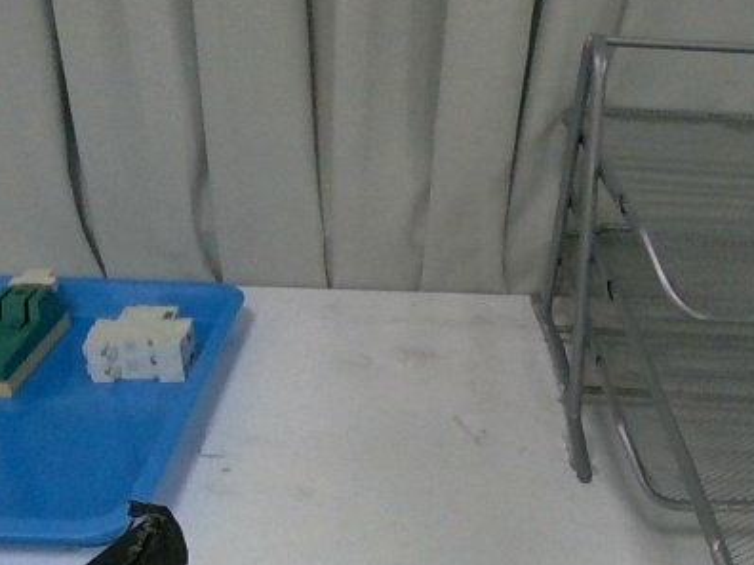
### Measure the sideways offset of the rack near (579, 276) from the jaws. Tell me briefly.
I'd say 10.9 centimeters right.

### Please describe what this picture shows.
A white tabletop in front of a pale grey curtain holds a blue tray containing two small devices on the left and a grey metal mesh rack on the right, with a dark object at the bottom edge.

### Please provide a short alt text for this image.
A tray and a tiered metal rack stand on a white surface before a draped curtain.

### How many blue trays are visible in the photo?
One blue tray

